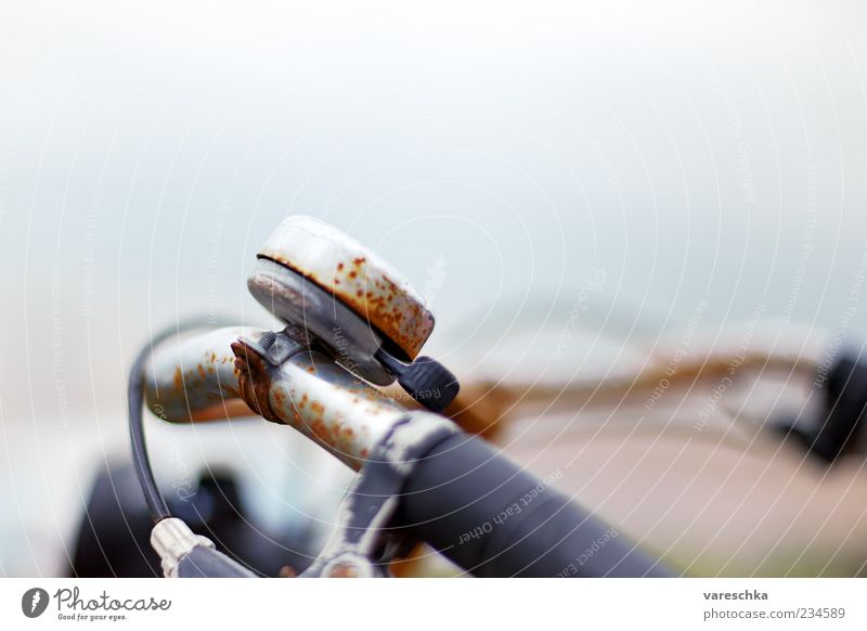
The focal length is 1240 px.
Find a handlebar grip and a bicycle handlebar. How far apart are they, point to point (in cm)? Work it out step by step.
Handlebar grip: at (508, 518), depth ≈ 35.5 cm
Bicycle handlebar: at (436, 485), depth ≈ 36.6 cm
Difference in the image plane ≈ 2.2 cm
Depth difference = 36.6 - 35.5 = 1.1 cm
Total distance = √(difference in the image plane² + depth difference²) = √(2.2² + 1.1²) = 2.5 cm
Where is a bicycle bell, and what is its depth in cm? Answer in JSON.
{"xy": [351, 307], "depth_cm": 37.2}
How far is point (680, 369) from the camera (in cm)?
44.7
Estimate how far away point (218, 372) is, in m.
0.400
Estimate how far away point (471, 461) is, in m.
0.368
